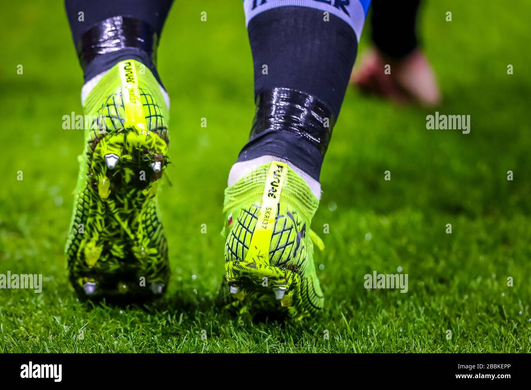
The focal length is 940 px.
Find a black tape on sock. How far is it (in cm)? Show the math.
Position in the image: (291, 129)
Endpoints: (255, 118), (329, 142)
Size in the image = sqrt((329 - 255)^2 + (142 - 118)^2) = 78 px
Actual size ≈ 7.7 cm
Depth = focal length * actual size / size in the image = 940 * 7.7 / 78 = 92.8 cm
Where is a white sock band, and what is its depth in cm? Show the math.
Position in the image: (264, 160)
Endpoints: (233, 166), (320, 183)
Size in the image = sqrt((320 - 233)^2 + (183 - 166)^2) = 89 px
Actual size ≈ 8.6 cm
Depth = focal length * actual size / size in the image = 940 * 8.6 / 89 = 90.8 cm
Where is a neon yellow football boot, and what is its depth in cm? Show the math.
Position in the image: (121, 189)
Endpoints: (113, 295), (129, 60)
Size in the image = sqrt((129 - 113)^2 + (295 - 60)^2) = 236 px
Actual size ≈ 23.8 cm
Depth = focal length * actual size / size in the image = 940 * 23.8 / 236 = 94.8 cm
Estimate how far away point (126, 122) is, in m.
0.897
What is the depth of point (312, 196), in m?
0.913
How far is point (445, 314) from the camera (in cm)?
102.1
